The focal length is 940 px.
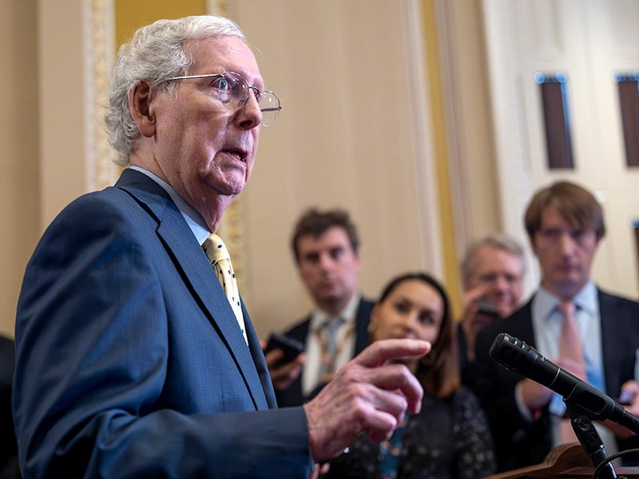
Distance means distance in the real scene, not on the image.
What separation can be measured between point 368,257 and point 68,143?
5.33 feet

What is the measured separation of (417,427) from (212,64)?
1.94 m

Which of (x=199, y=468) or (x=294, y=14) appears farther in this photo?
(x=294, y=14)

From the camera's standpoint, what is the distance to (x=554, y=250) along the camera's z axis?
372 cm

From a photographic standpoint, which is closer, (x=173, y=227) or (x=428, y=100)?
(x=173, y=227)

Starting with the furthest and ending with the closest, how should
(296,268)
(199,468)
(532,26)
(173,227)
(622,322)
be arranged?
1. (532,26)
2. (296,268)
3. (622,322)
4. (173,227)
5. (199,468)

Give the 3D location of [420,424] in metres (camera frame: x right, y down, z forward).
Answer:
(0.37, 0.68, 3.44)

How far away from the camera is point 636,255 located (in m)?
5.61

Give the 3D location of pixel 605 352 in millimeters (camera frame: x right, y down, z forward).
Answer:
(1060, 419, 3511)

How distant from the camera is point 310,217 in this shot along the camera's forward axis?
14.5 ft

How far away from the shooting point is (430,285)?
376 centimetres

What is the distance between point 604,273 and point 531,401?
232cm

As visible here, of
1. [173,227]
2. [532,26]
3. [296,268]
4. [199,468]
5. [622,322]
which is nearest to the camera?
[199,468]

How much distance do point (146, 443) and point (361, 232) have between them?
11.9 feet

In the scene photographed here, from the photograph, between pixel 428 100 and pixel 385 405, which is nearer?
pixel 385 405

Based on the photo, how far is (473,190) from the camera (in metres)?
5.00

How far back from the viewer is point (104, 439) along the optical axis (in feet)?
4.23

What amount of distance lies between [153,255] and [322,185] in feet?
11.1

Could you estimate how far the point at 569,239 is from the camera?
3709 mm

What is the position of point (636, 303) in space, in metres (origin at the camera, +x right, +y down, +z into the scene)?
(1.21, 0.24, 3.61)

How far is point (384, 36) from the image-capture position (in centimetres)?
506

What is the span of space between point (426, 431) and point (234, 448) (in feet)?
7.17

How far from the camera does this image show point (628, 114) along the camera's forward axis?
5.77m
